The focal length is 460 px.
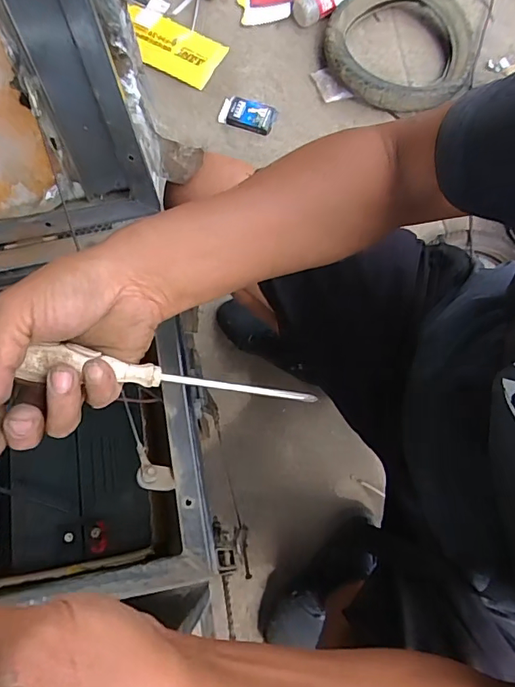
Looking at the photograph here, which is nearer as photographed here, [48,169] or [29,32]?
[29,32]

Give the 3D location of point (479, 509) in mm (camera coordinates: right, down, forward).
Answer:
(196, 145, 409)

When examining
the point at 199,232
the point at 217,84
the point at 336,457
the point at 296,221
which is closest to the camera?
the point at 199,232

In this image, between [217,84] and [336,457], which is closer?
[336,457]

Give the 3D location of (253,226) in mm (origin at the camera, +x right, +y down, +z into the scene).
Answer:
(-2, -88, 340)

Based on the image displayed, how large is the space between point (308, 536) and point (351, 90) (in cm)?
96.8

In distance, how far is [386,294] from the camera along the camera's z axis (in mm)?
517

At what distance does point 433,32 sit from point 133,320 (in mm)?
1146

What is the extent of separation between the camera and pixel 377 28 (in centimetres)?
107.1

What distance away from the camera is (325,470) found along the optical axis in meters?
0.912

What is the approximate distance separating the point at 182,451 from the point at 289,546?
0.611 metres

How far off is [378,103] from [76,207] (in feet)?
2.824

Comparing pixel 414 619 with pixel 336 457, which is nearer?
pixel 414 619

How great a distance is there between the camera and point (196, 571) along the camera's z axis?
1.144 ft

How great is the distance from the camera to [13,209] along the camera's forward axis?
0.441 meters

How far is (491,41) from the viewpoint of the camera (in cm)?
101.7

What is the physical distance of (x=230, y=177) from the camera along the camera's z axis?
0.524 m

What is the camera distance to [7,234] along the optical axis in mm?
434

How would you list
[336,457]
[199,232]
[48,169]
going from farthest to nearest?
[336,457] → [48,169] → [199,232]

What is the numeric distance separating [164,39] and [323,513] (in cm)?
117.3

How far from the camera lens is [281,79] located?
1.116 m

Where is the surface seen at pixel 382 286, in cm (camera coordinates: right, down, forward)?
(14.3, -6.6, 52.1)

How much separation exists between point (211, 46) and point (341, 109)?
379mm
